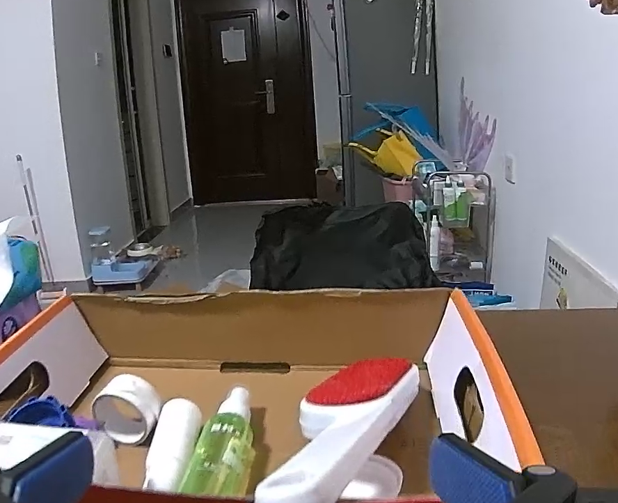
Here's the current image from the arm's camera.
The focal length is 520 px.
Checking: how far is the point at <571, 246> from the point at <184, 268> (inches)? Somewhere around 92.2 inches.
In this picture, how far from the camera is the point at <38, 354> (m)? Looks like 0.349 meters.
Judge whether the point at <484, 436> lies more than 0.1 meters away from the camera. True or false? true
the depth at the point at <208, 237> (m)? Close to 3.698 meters.
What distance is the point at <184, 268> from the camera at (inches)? About 121.0 inches.
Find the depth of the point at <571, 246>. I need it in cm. About 122.9 centimeters from the camera.
